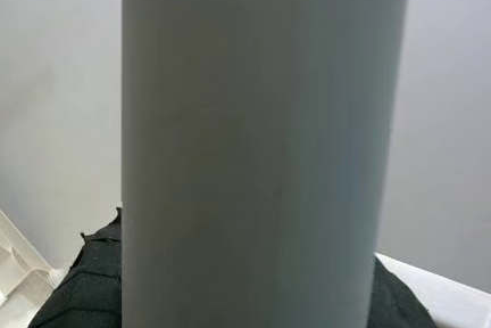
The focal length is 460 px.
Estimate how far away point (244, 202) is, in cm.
5.8
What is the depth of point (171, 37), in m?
0.057
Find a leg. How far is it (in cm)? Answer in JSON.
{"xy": [264, 185], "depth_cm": 5.8}
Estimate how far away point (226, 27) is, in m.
0.055
